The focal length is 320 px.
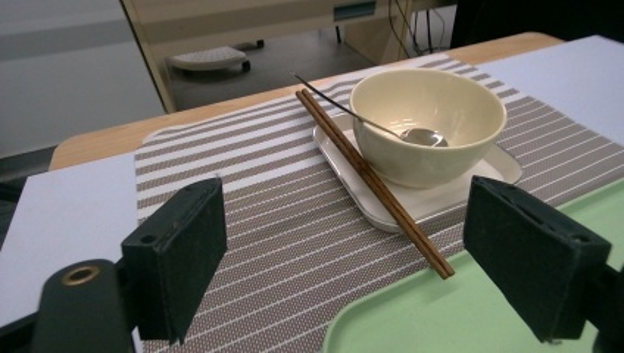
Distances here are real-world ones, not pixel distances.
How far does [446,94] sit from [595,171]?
0.152 meters

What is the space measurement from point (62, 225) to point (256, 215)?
0.160 meters

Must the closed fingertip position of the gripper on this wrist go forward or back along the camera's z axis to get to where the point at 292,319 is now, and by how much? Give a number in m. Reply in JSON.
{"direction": "forward", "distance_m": 0.085}

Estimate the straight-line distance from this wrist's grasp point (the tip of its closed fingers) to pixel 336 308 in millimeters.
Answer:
119

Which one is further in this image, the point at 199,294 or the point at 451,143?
the point at 451,143

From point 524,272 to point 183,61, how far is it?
6.003 ft

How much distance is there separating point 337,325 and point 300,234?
0.078 m

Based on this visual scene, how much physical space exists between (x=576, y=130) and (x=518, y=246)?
0.352m

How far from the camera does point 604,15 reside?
1010 millimetres

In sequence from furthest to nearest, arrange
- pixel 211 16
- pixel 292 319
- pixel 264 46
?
pixel 264 46
pixel 211 16
pixel 292 319

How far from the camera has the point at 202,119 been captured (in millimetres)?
395

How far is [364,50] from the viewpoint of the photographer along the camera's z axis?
6.127 ft

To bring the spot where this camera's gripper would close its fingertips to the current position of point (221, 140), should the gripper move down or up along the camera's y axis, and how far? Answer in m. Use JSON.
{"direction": "up", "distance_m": 0.046}

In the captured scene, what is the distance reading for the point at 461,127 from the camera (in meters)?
0.291

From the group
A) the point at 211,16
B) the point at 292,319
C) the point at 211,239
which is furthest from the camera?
the point at 211,16

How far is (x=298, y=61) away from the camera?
6.105 feet

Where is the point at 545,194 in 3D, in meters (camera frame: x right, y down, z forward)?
(0.198, 0.016, 0.269)

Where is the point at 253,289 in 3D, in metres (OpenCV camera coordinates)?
(-0.040, 0.076, 0.215)

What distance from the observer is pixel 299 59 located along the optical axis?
1.871 metres

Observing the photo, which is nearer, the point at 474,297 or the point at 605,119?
the point at 474,297

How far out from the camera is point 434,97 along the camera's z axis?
0.300 m

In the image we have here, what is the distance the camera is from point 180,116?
1.352ft

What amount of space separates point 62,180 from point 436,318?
34.1 centimetres

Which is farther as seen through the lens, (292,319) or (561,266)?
(292,319)

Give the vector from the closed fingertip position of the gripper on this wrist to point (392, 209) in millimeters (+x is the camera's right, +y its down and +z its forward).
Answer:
(48, 17, 119)

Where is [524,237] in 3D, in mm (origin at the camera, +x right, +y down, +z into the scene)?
(50, 14, 74)

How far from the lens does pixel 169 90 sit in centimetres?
143.0
